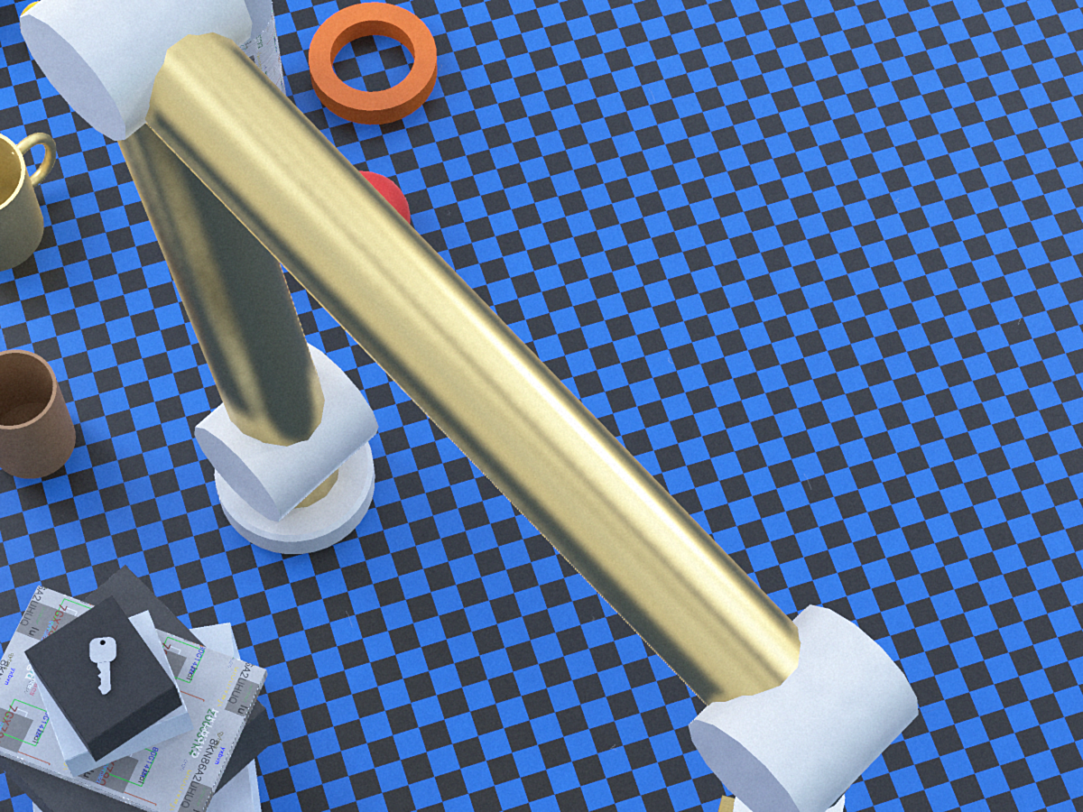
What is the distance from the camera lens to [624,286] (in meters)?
2.237

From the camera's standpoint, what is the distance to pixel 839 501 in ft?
7.058

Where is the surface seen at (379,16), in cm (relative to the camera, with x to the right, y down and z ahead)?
(-14.6, -35.1, 232.6)

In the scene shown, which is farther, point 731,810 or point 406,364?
point 731,810

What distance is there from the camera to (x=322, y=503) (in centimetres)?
210.9

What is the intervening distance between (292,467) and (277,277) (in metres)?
0.204

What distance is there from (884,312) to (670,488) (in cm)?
25.2

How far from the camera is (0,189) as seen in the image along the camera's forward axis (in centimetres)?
226.9

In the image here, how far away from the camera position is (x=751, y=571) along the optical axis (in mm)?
2124

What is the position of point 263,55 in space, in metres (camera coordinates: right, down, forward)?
(-0.236, -0.299, 2.197)

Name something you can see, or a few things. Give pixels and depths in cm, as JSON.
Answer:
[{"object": "mug", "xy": [21, 198], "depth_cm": 217.5}]

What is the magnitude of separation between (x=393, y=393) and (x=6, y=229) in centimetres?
35.5

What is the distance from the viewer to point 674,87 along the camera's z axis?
2324 millimetres

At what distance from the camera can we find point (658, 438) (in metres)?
2.175

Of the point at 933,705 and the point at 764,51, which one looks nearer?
the point at 933,705

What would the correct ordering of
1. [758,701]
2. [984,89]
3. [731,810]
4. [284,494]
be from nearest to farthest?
[758,701] → [731,810] → [284,494] → [984,89]

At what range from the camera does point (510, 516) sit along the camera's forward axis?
214.3 cm

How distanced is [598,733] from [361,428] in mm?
309
